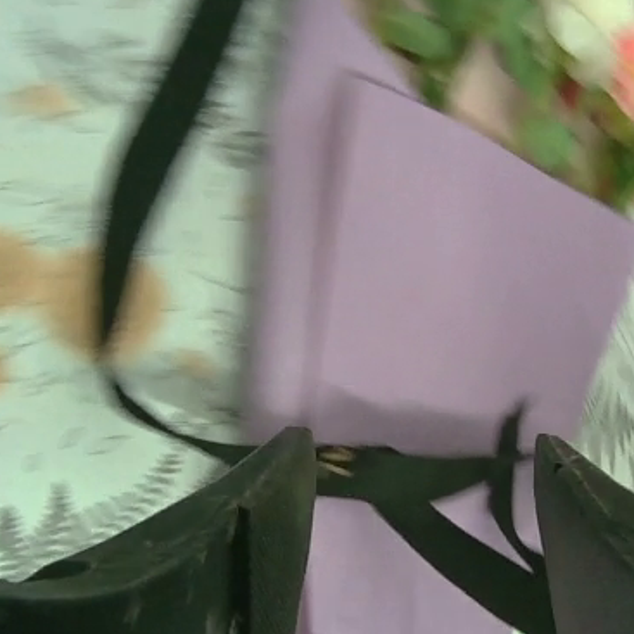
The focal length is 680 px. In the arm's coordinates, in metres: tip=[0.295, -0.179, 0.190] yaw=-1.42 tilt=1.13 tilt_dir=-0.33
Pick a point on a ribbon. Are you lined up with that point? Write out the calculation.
Ribbon: at (424, 479)
Going straight down, the gripper lands at: (129, 423)
Gap right in the picture ≈ 0.122 m
Gap up in the picture ≈ -0.028 m
Picture right, in the arm's axes = (cos(yaw), sin(yaw)) = (cos(-1.42), sin(-1.42)) = (0.150, -0.989)
Picture up, in the arm's axes = (-sin(yaw), cos(yaw)) = (0.989, 0.150)
Move = gap right × picture right + gap up × picture up = 0.122 × (0.150, -0.989) + (-0.028) × (0.989, 0.150) = (-0.009, -0.125) m
Target = tip + move = (0.295, -0.179) + (-0.009, -0.125) = (0.286, -0.304) m
Length of the move = √((-0.009)² + (-0.125)²) = 0.125 m
Lined up (within 0.02 m)? 0.125 ≥ 0.02, so no
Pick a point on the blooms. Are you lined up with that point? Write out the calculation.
Blooms: at (605, 47)
Going straight down, the gripper lands at: (129, 423)
Gap right in the picture ≈ 0.236 m
Gap up in the picture ≈ 0.216 m
Picture right, in the arm's axes = (cos(yaw), sin(yaw)) = (cos(-1.42), sin(-1.42)) = (0.150, -0.989)
Picture up, in the arm's axes = (-sin(yaw), cos(yaw)) = (0.989, 0.150)
Move = gap right × picture right + gap up × picture up = 0.236 × (0.150, -0.989) + 0.216 × (0.989, 0.150) = (0.249, -0.201) m
Target = tip + move = (0.295, -0.179) + (0.249, -0.201) = (0.544, -0.380) m
Length of the move = √(0.249² + (-0.201)²) = 0.320 m
Lined up (within 0.02 m)? 0.320 ≥ 0.02, so no
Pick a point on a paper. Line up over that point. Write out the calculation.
Paper: at (441, 289)
Going straight down, the gripper lands at: (129, 423)
Gap right in the picture ≈ 0.140 m
Gap up in the picture ≈ 0.067 m
Picture right, in the arm's axes = (cos(yaw), sin(yaw)) = (cos(-1.42), sin(-1.42)) = (0.150, -0.989)
Picture up, in the arm's axes = (-sin(yaw), cos(yaw)) = (0.989, 0.150)
Move = gap right × picture right + gap up × picture up = 0.140 × (0.150, -0.989) + 0.067 × (0.989, 0.150) = (0.087, -0.128) m
Target = tip + move = (0.295, -0.179) + (0.087, -0.128) = (0.382, -0.307) m
Length of the move = √(0.087² + (-0.128)²) = 0.155 m
Already lined up (within 0.02 m)? 0.155 ≥ 0.02, so no
